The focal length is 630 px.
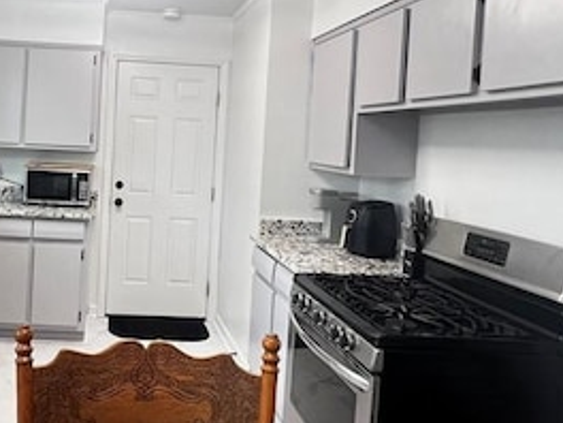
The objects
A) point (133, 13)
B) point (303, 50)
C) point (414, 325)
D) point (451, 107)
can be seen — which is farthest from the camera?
point (133, 13)

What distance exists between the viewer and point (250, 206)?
4.07 meters

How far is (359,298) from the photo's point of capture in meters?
2.36

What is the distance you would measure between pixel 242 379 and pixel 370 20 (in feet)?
7.06

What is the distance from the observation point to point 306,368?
2.53m

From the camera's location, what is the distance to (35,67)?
13.7 ft

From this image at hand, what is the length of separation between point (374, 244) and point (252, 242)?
2.76 feet

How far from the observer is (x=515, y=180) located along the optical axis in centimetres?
254

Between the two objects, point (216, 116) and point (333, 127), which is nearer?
point (333, 127)

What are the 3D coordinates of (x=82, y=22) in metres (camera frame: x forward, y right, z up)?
(4.25, -1.43, 1.37)

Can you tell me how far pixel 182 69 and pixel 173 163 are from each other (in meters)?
0.75

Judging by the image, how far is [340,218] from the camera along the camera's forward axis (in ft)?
12.6

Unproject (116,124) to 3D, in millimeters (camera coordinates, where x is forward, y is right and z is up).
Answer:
(4761, -1302, 684)

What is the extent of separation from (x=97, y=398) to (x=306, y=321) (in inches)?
52.4

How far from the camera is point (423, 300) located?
2.45 m

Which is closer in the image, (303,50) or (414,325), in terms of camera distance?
(414,325)

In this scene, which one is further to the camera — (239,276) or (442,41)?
(239,276)

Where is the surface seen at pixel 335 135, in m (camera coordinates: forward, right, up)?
(3.39, 0.25, 0.40)

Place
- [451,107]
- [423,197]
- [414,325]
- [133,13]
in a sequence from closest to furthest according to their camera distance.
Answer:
[414,325]
[451,107]
[423,197]
[133,13]

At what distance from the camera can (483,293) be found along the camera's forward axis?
8.18 ft

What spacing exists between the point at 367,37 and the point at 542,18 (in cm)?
118

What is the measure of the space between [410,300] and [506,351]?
405 mm

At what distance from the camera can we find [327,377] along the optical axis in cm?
231
